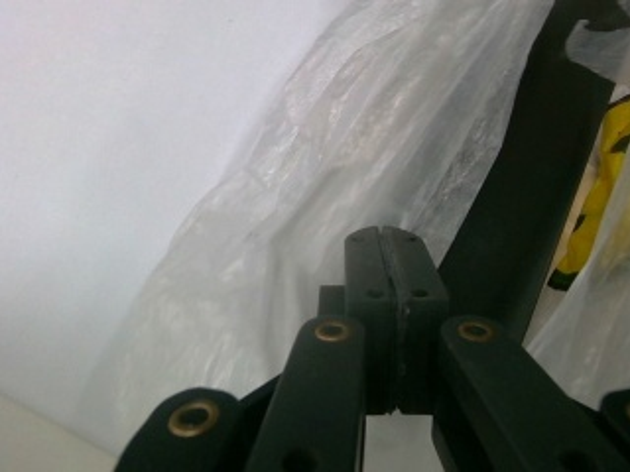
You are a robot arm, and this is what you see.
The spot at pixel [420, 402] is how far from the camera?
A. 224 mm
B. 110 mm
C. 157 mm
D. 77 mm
D
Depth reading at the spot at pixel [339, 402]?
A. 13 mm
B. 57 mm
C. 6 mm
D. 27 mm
B
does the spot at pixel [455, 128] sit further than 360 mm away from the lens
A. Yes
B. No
B
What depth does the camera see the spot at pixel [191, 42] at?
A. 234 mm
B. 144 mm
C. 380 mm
A
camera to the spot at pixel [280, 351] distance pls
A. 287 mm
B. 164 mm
B
